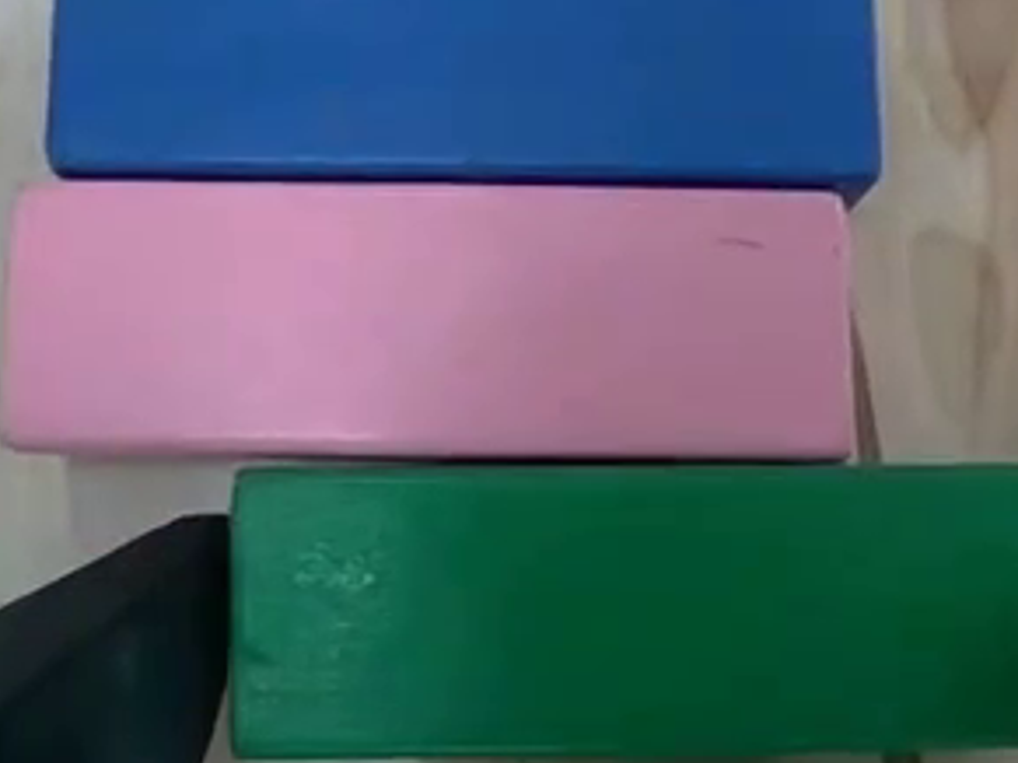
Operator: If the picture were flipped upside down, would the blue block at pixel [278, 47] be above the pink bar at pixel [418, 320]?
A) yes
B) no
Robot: B) no
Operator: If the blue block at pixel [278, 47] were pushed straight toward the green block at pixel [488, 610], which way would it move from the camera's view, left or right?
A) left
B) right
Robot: B) right
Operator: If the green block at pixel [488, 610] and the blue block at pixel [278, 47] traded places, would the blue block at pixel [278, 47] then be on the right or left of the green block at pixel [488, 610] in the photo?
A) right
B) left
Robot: A) right
